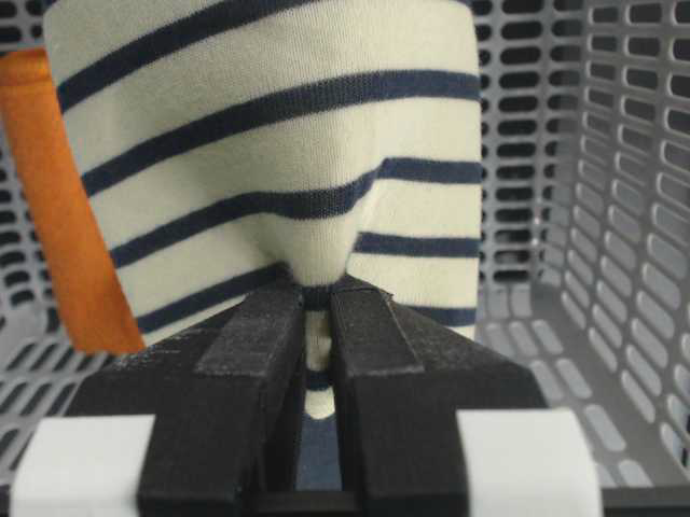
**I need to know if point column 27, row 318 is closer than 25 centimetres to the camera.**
no

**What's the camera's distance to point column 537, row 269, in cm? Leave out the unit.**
48.8

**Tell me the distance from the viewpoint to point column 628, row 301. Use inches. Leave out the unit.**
15.4

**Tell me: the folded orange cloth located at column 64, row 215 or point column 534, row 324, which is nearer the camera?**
folded orange cloth located at column 64, row 215

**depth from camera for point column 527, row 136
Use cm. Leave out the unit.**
45.4

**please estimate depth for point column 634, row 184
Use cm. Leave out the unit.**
36.9

